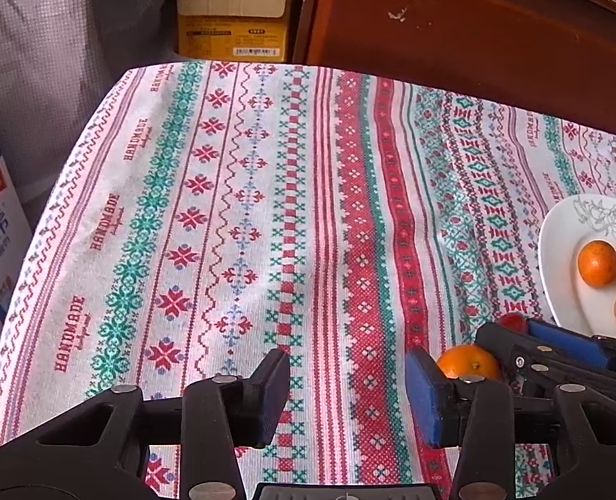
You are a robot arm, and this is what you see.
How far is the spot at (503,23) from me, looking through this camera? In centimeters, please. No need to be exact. 32 centimeters
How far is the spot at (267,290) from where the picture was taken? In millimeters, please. 233 millimeters
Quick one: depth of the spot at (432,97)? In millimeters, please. 347 millimeters
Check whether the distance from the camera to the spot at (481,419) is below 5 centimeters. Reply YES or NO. NO
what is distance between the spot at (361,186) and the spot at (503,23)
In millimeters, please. 190 millimeters
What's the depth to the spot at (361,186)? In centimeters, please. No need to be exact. 30 centimeters
